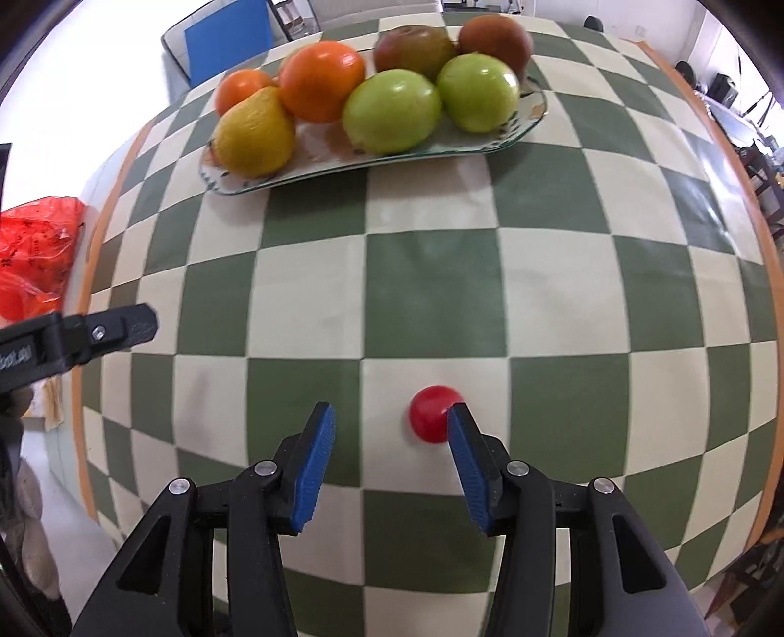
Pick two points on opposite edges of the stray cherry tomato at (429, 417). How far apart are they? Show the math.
Actual span: about 2.9 cm
Opposite edges: (421, 440), (442, 385)
Span in pixels = sqrt((442 - 421)^2 + (440 - 385)^2) = 59 px
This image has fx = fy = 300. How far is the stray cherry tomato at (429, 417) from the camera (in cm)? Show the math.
Distance from the camera = focal length * actual span / span in pixels = 300 * 2.9 / 59 = 14.7 cm
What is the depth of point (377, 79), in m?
0.128
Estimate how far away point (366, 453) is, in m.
0.158
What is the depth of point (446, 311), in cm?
16.2
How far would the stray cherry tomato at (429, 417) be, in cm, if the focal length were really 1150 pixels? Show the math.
Distance from the camera = focal length * actual span / span in pixels = 1150 * 2.9 / 59 = 56.5 cm
